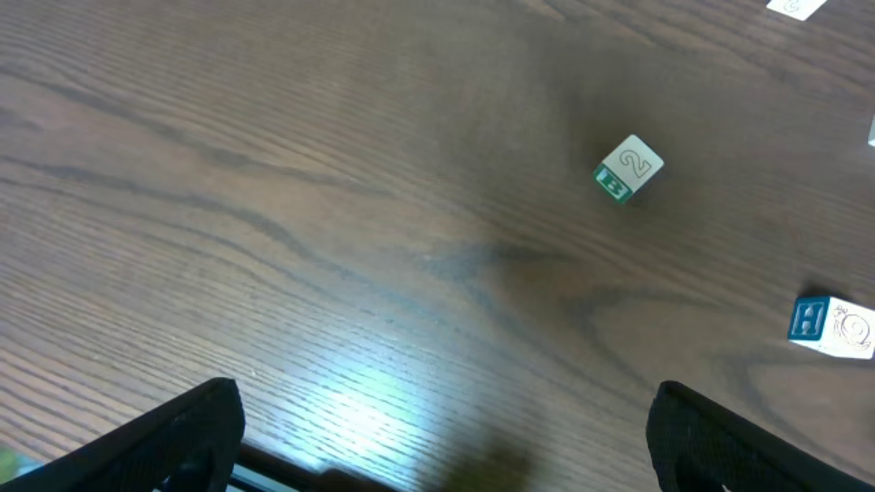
How far off are the gripper fingertips from the block near (830,323)? In inches, please.
Answer: 11.7 in.
Measure the sideways offset of the cube near (633,163) from the jaws. In inches, please.
Answer: 5.1 in to the right.
Tell me how much farther the gripper must advance to line up with the cube near (633,163). In inches, please.
Answer: 8.6 in.
